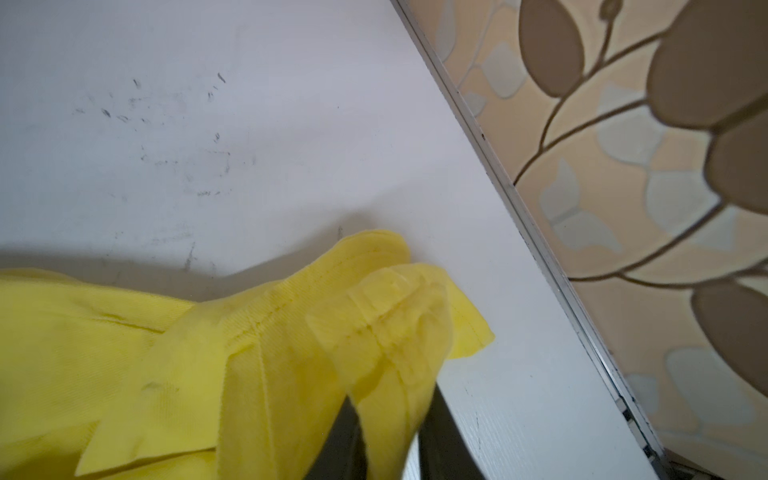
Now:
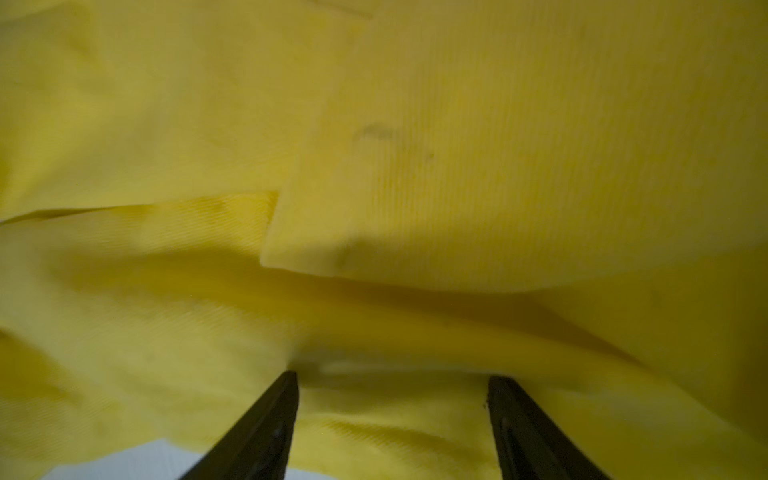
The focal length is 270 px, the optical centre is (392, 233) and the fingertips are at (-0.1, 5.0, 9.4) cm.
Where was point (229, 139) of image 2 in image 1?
[66, 398]
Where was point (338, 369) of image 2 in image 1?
out of view
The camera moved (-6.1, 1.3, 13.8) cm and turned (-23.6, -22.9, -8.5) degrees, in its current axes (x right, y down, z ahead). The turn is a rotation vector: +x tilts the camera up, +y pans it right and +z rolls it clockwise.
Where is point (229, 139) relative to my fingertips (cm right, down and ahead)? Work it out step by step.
Match in image 1: (66, 398)
Lens distortion: small, but non-square pixels can throw off triangulation
Estimated depth ~ 7.8 cm
Right of the camera = (x - centre x) * depth / focal length = (229 - 392) * 7.8 / 270 = -4.7 cm
Down from the camera = (y - centre y) * depth / focal length = (139 - 233) * 7.8 / 270 = -2.7 cm
Offset = (right, down, depth) - fingertips = (-4.7, -2.7, 7.8) - (-0.1, 5.0, 9.4) = (-4.6, -7.7, -1.6) cm
Between the fingers? no
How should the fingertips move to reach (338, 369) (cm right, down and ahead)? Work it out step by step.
Match in image 1: out of view, so can't triangulate
Estimated depth ~ 9.3 cm
Right of the camera ~ -1.9 cm
Down from the camera ~ 4.4 cm
Offset = (right, down, depth) - fingertips = (-1.9, 4.4, 9.3) - (-0.1, 5.0, 9.4) = (-1.8, -0.6, -0.1) cm
Between the fingers? yes
